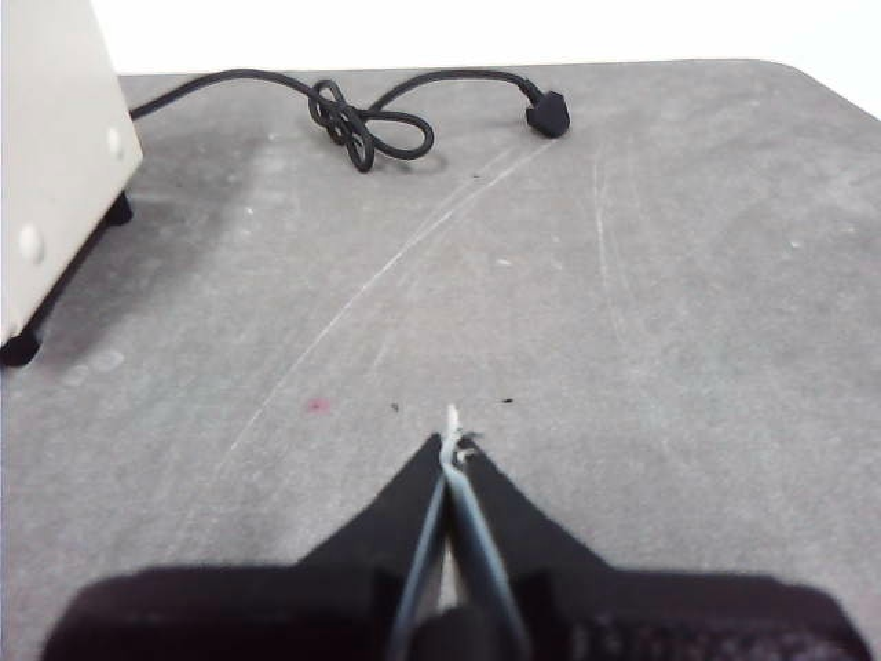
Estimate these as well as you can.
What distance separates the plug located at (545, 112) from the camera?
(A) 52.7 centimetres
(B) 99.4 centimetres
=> A
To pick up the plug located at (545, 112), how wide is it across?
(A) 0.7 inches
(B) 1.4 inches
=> B
